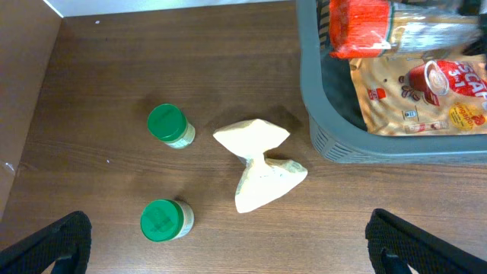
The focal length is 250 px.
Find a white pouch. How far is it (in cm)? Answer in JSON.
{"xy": [249, 137], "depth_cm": 44.1}
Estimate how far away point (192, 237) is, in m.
0.46
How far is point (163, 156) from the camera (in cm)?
51.5
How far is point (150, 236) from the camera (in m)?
0.39
